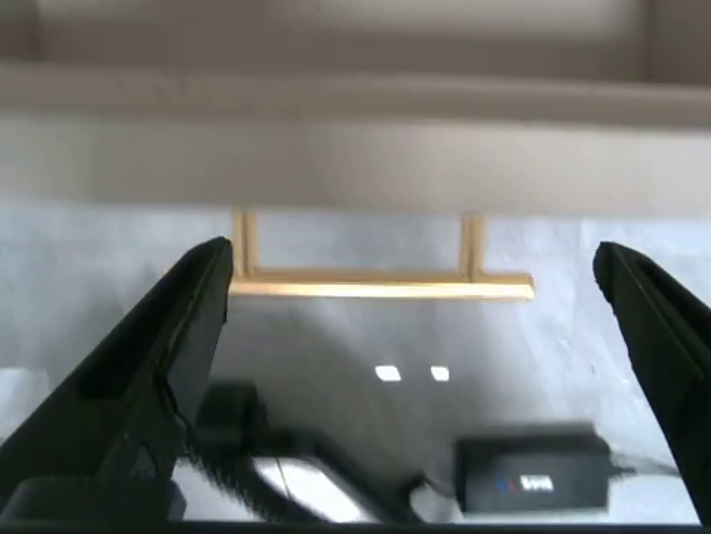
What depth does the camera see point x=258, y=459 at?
Maybe 40.2 cm.
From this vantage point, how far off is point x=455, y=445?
Depth: 66.8 cm.
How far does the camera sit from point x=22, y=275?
I'd say 65.8 cm.
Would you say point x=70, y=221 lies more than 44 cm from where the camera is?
Yes
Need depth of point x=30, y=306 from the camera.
Maybe 66.1 cm.
